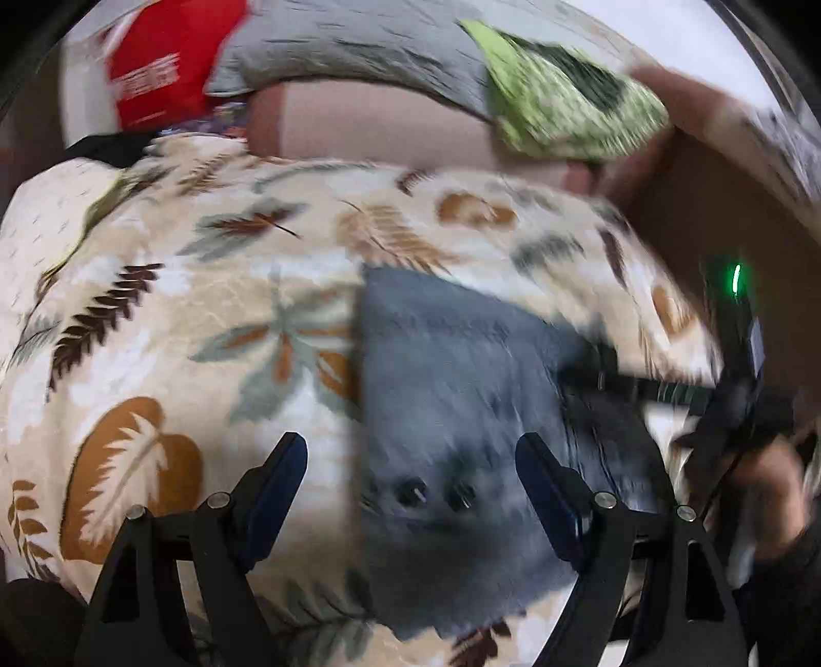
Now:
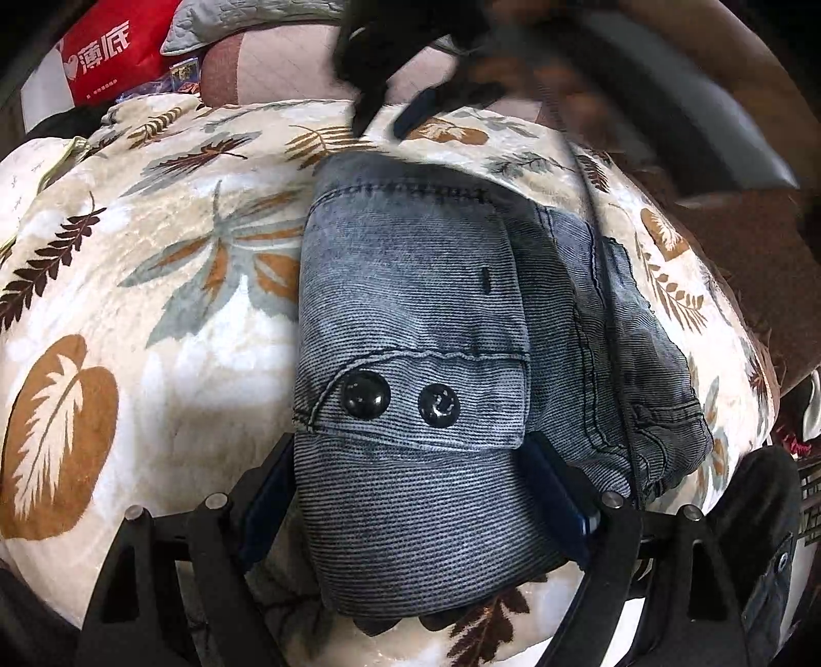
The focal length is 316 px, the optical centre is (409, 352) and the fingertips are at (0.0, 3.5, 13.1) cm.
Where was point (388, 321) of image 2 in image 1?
[428, 439]
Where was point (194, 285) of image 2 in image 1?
[264, 373]
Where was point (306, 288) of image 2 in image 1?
[368, 406]
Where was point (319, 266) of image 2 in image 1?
[379, 393]
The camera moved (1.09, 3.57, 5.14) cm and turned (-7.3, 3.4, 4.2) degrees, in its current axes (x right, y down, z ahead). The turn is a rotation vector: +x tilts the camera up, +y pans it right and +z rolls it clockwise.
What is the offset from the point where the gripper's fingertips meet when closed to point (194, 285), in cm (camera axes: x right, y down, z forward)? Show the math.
In image 1: (264, 373)
Lens distortion: too large to triangulate
Depth ≈ 14.8 cm
Right of the camera ≈ -12.3 cm
Down from the camera ≈ -3.9 cm
From the fingertips = (right, down, depth) - fingertips = (-12.3, -3.9, 14.8) - (0.0, 3.5, 13.1) = (-12.3, -7.4, 1.7) cm
Between the fingers? no
